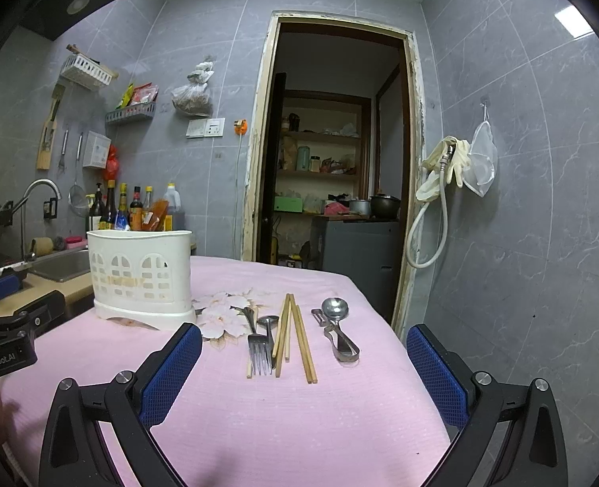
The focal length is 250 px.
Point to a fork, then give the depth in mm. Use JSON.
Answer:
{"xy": [259, 350], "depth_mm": 266}

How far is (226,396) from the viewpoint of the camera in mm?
181

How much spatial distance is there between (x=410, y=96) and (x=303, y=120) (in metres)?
1.442

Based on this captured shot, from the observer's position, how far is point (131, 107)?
2.576 feet

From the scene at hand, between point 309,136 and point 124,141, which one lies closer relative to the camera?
point 124,141

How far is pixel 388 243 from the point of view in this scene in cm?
139.6

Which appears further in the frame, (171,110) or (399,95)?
(399,95)

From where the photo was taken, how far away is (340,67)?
1.754 m

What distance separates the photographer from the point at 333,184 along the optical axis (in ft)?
7.497

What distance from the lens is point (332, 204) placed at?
2078 mm

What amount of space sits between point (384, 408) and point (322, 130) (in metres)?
2.410

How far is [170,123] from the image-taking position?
912mm

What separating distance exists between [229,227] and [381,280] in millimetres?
943

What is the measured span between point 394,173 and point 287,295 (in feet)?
4.933

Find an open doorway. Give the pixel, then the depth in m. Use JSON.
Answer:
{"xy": [332, 148], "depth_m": 2.245}

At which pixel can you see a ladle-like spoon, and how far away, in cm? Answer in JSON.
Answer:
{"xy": [334, 309], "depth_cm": 36.9}

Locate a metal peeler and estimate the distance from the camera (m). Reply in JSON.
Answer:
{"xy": [342, 340], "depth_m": 0.279}

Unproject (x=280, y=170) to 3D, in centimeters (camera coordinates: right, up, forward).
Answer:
(-17.6, 67.4, 218.3)

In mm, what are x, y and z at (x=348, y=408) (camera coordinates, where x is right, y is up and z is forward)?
(43, -145, 177)

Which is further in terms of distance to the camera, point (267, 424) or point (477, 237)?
point (477, 237)

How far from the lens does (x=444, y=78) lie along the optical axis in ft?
2.679
